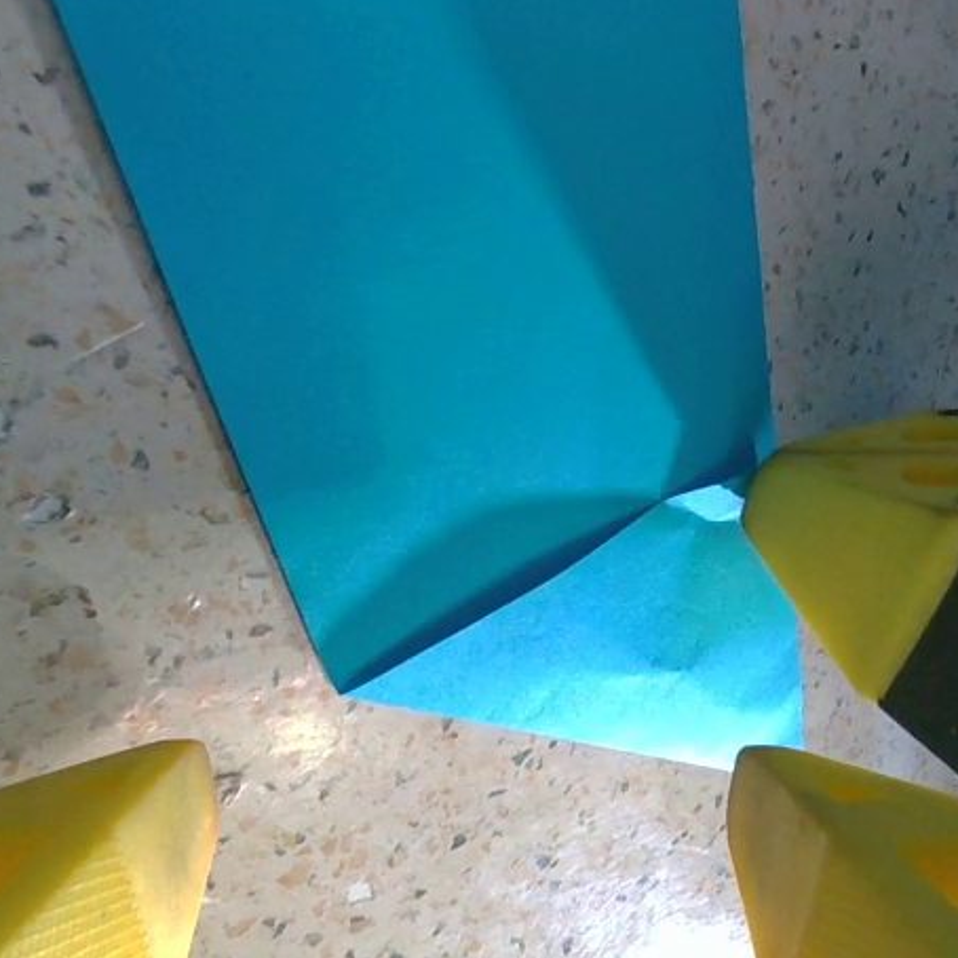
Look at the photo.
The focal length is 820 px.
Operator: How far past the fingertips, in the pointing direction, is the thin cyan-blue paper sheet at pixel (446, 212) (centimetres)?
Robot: 5.1 cm in the pointing direction.
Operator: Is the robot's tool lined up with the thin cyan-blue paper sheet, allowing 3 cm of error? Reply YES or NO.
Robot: NO.
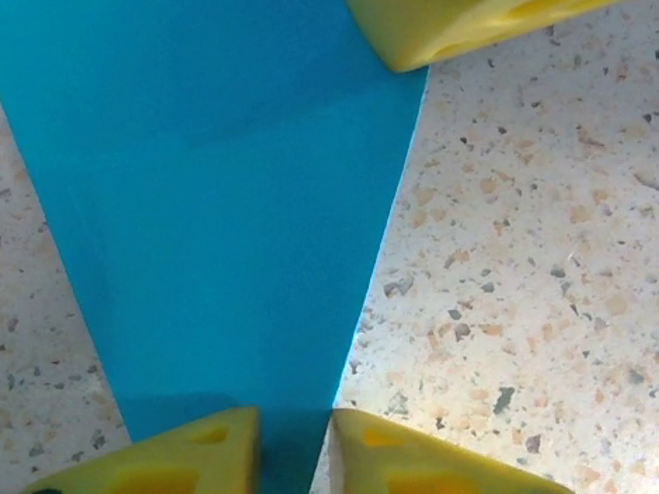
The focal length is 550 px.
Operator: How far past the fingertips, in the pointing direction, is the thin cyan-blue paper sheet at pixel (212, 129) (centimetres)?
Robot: 4.8 cm in the pointing direction.
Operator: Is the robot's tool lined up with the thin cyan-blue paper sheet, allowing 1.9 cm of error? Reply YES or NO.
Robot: NO.
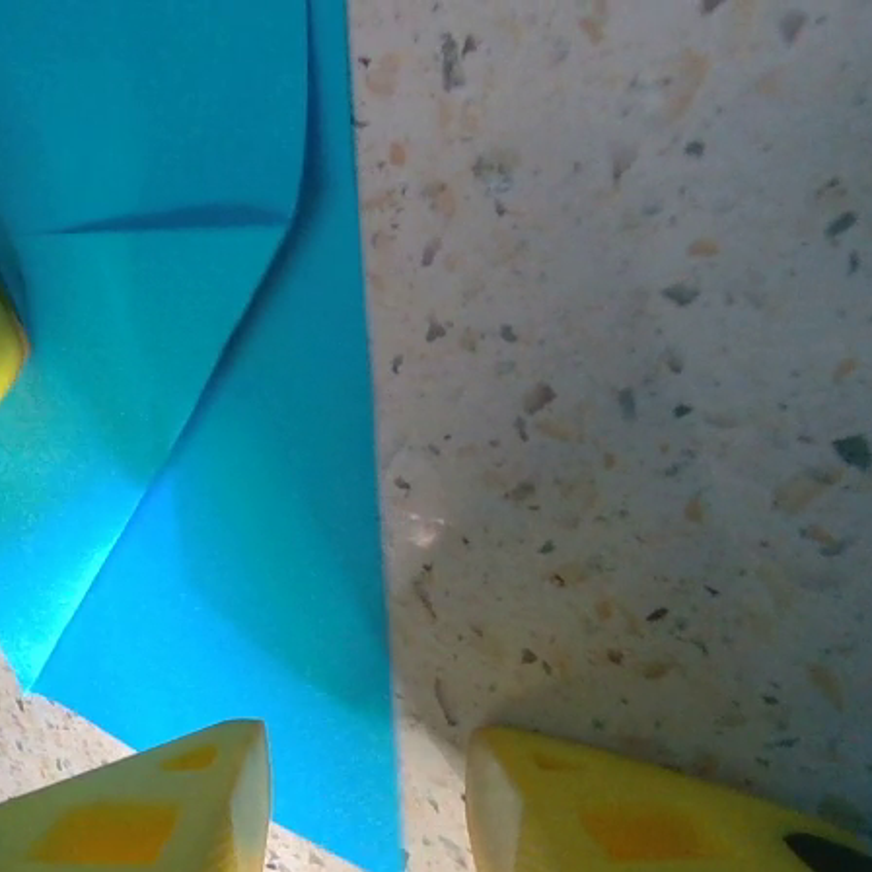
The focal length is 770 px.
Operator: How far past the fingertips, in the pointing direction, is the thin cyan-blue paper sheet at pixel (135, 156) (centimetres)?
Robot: 3.4 cm in the pointing direction.
